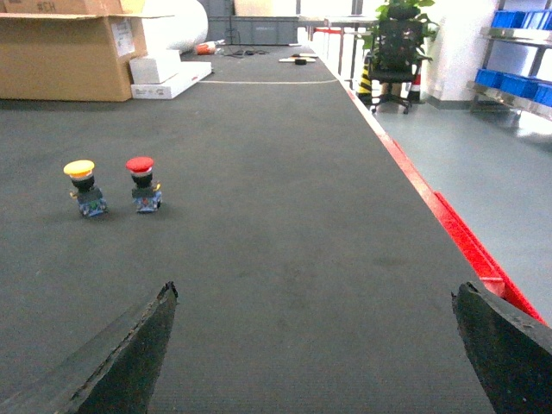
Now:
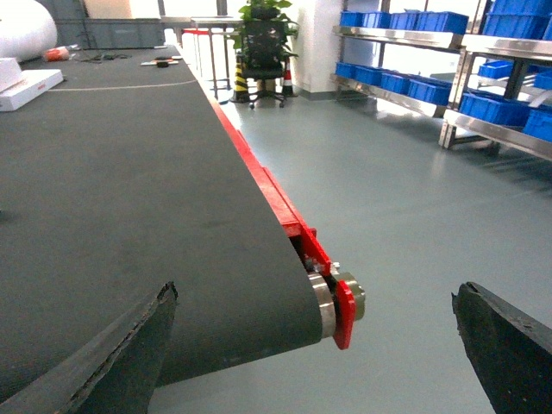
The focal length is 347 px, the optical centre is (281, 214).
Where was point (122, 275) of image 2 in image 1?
[289, 312]
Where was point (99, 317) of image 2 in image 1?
[268, 368]
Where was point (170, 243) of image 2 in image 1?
[340, 278]
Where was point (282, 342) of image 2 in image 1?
out of view
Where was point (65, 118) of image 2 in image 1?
[214, 110]
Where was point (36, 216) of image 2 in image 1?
[193, 214]
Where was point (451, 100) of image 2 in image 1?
out of view
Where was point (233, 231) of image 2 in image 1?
[416, 276]
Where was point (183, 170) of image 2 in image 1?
[339, 182]
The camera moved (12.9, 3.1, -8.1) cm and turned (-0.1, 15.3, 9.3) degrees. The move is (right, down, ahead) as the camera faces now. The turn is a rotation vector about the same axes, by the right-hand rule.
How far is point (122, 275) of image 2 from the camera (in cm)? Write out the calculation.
In image 1: (289, 312)
Lens distortion: small
With the camera's turn undone = (289, 312) rotated by (0.1, -15.3, -9.3) degrees = (211, 319)
Shift in x = 211 - 122 = 89 px
Pixels from centre = 211 - 281 = -70 px
Depth = (focal length · move right - pixels from centre · move ahead) / shift = (347 · 12.9 - (-70) · (-8.1)) / 89 = (4476.3 - 567) / 89 = 3909.3 / 89 = 43.9 cm
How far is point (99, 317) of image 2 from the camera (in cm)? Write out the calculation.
In image 1: (268, 368)
Lens distortion: small
With the camera's turn undone = (268, 368) rotated by (0.1, -15.3, -9.3) degrees = (199, 381)
Shift in x = 199 - 99 = 100 px
Pixels from centre = 199 - 281 = -82 px
Depth = (focal length · move right - pixels from centre · move ahead) / shift = (347 · 12.9 - (-82) · (-8.1)) / 100 = (4476.3 - 664.2) / 100 = 3812.1 / 100 = 38.1 cm
